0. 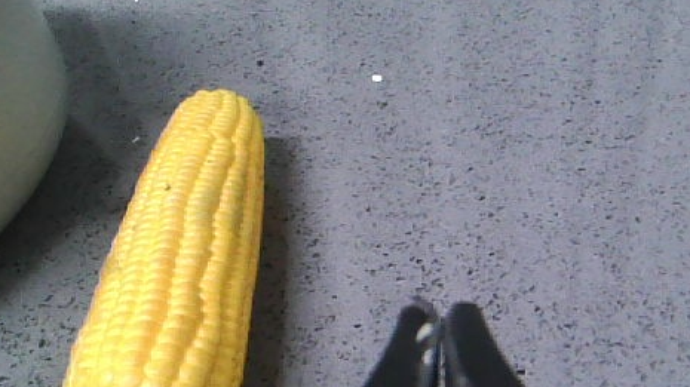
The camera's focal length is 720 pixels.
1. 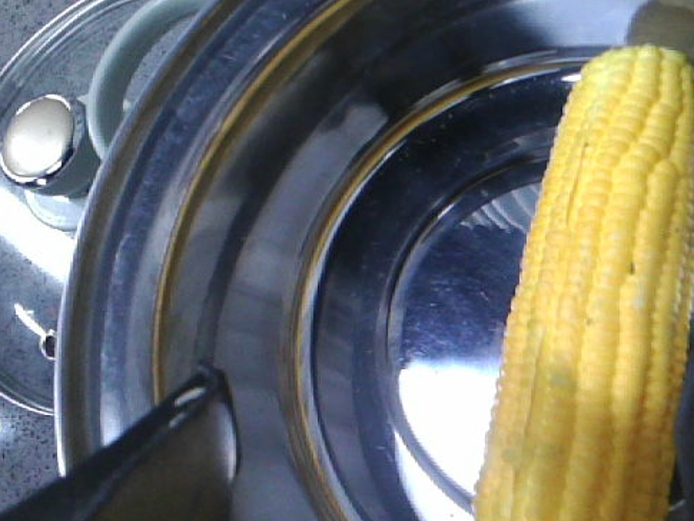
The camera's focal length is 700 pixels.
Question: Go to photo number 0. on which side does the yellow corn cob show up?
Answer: Left.

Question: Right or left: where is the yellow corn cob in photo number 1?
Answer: Right.

